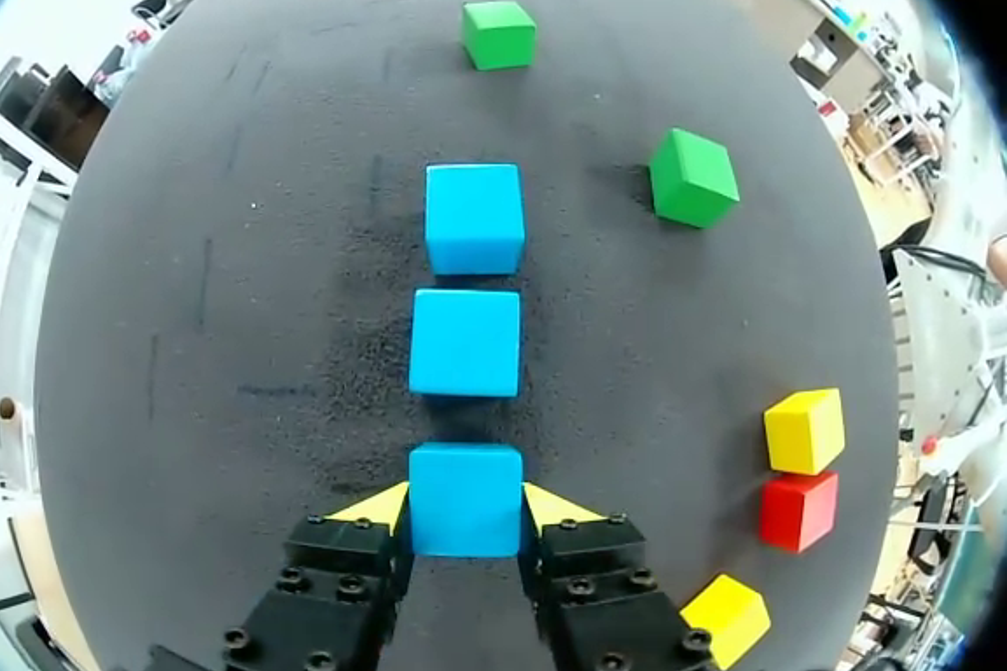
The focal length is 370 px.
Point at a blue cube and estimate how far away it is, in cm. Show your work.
Pixel: (472, 200)
Endpoints: (427, 219), (523, 219)
Apparent size = 523 − 427 = 96 px
Real size ≈ 3.0 cm
Distance from the camera = focal length × real size ÷ apparent size = 370 × 3.0 ÷ 96 = 11.6 cm
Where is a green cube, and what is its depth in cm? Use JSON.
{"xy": [504, 39], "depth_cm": 13.5}
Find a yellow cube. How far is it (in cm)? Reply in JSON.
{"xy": [729, 610], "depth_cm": 9.4}
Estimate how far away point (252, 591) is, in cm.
11.6
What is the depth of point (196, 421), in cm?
12.8
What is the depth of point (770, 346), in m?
0.133
